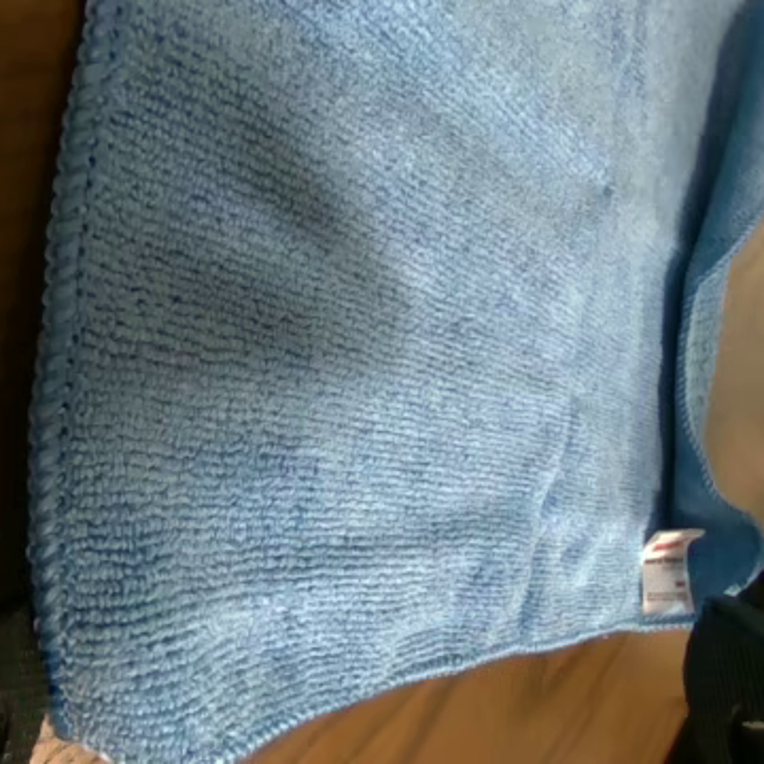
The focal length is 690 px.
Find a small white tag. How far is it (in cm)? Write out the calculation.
Location: (667, 597)
Edge pixels: (666, 614), (674, 531)
Span in pixels = √((674 - 666)² + (614 - 531)²) = 83 px
Physical span ≈ 3.2 cm
Depth = focal length · physical span / span in pixels = 690 · 3.2 / 83 = 26.6 cm
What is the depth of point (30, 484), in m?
0.094
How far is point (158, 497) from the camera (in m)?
0.107
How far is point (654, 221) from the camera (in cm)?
23.3
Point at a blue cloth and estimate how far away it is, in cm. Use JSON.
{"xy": [412, 202], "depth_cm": 14.4}
